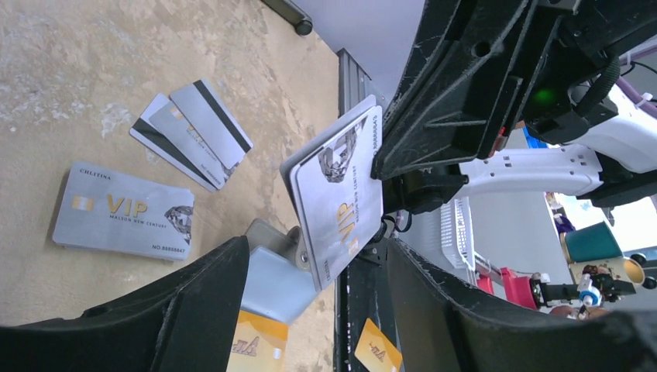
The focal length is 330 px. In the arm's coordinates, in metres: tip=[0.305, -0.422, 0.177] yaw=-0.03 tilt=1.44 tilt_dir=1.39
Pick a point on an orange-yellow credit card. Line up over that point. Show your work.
Orange-yellow credit card: at (377, 353)
Where the gripper would land: (315, 243)
Gap right in the image: about 0.302 m
Gap up in the image: about -0.022 m
Image right, in the arm's axes = (cos(yaw), sin(yaw)) = (cos(-0.03), sin(-0.03)) = (1.000, -0.030)
Image up, in the arm's axes = (-sin(yaw), cos(yaw)) = (0.030, 1.000)
Move = gap right * image right + gap up * image up = 0.302 * (1.000, -0.030) + (-0.022) * (0.030, 1.000) = (0.301, -0.031) m
New position = tip + move = (0.305, -0.422) + (0.301, -0.031) = (0.606, -0.453) m
Distance to move = sqrt(0.301^2 + (-0.031)^2) = 0.303 m
Already lined up (within 0.02 m)? 0.303 >= 0.02, so no
